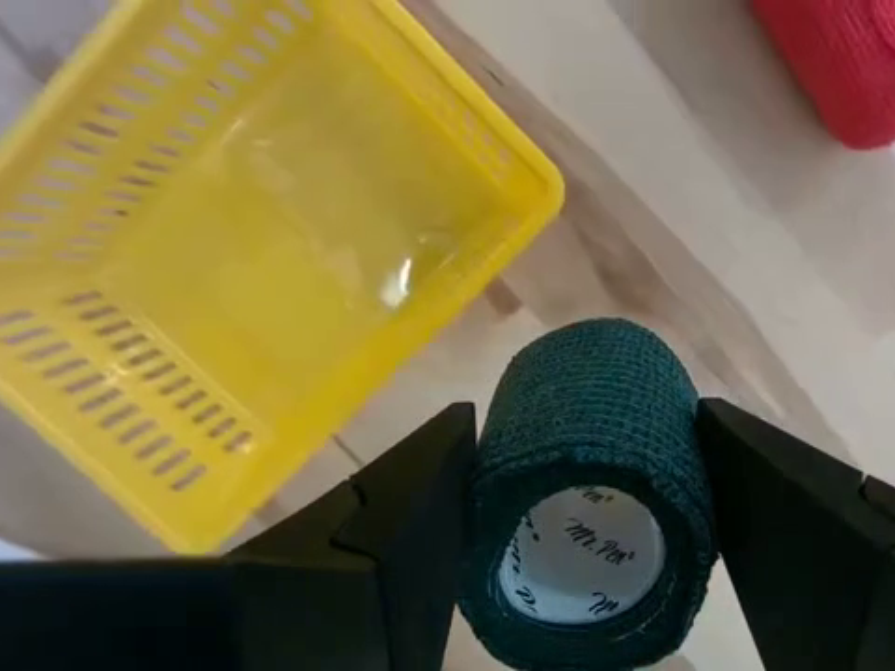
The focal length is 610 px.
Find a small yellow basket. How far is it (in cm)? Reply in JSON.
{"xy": [260, 192], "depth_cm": 21.5}
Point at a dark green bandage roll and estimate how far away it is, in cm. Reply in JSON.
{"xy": [588, 561], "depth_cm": 10.2}
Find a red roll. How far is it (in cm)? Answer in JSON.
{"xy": [869, 49], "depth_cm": 18.0}
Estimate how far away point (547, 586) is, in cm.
10.3
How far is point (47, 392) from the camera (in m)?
0.175
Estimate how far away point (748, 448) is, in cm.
8.6
